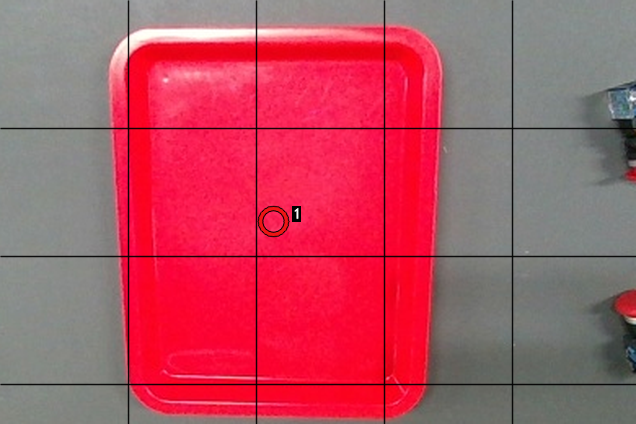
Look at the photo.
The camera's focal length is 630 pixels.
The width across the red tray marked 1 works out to 26.8 cm.
